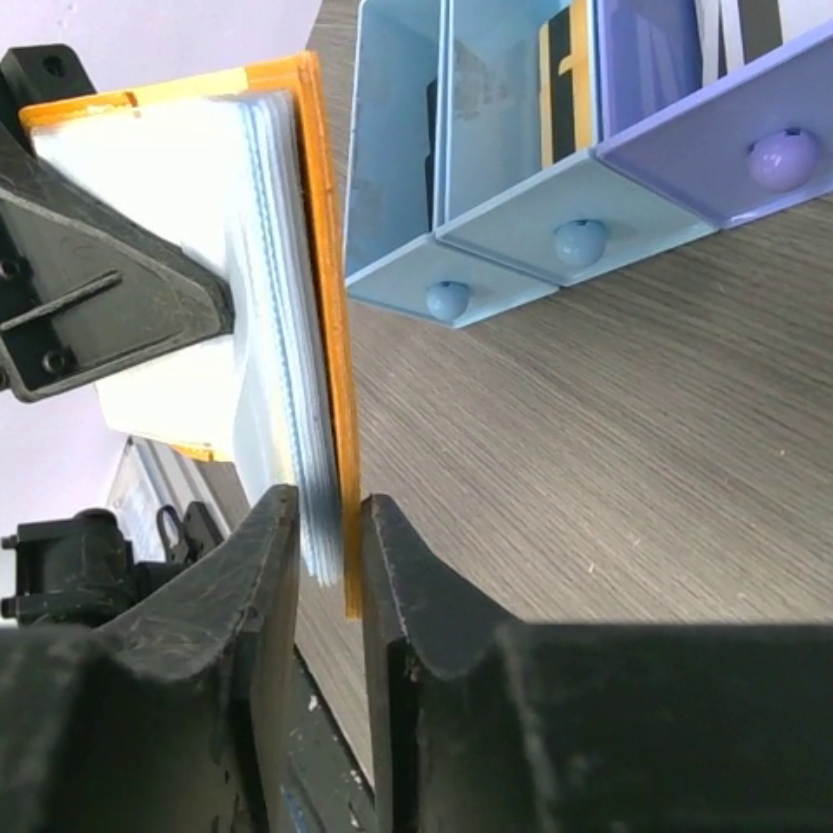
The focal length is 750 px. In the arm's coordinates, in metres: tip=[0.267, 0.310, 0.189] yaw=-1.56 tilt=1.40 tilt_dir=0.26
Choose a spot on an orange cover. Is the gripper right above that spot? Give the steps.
Orange cover: at (290, 73)
Where the gripper would land: (327, 503)
Offset right in the image ≈ 0.043 m, ignoring height (the point only appears left of the landing spot because of the viewpoint)
Offset up in the image ≈ 0.056 m
Image right, in the arm's axes = (cos(yaw), sin(yaw)) = (cos(-1.56), sin(-1.56)) = (0.011, -1.000)
Image up, in the arm's axes = (-sin(yaw), cos(yaw)) = (1.000, 0.011)
Move = offset right * image right + offset up * image up = 0.043 * (0.011, -1.000) + 0.056 * (1.000, 0.011) = (0.056, -0.042) m
New position = tip + move = (0.267, 0.310) + (0.056, -0.042) = (0.323, 0.268) m
Distance to move = sqrt(0.056^2 + (-0.042)^2) = 0.070 m
Lined up (within 0.02 m)? 0.070 >= 0.02, so no
